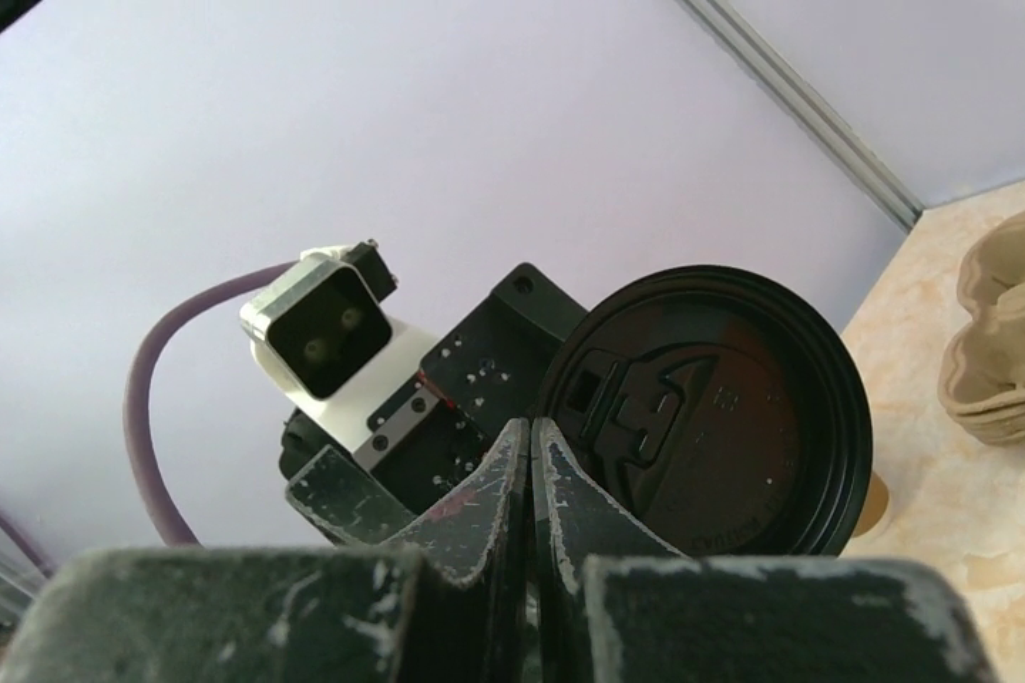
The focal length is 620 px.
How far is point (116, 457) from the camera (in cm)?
63.4
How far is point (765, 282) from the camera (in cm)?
15.7
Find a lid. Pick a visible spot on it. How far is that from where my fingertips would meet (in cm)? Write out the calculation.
Where the fingertips would meet: at (533, 430), depth ≈ 14.9 cm
Lid: at (702, 397), depth ≈ 17.0 cm
Forward = object depth - fingertip depth = 17.0 - 14.9 = 2.1 cm
Right of the fingertips ≈ 4.6 cm
Down from the fingertips ≈ -0.6 cm
Distance = sqrt(forward^2 + right^2 + down^2) = sqrt(2.1^2 + 4.6^2 + (-0.6)^2) = 5.1 cm
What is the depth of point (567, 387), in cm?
15.9
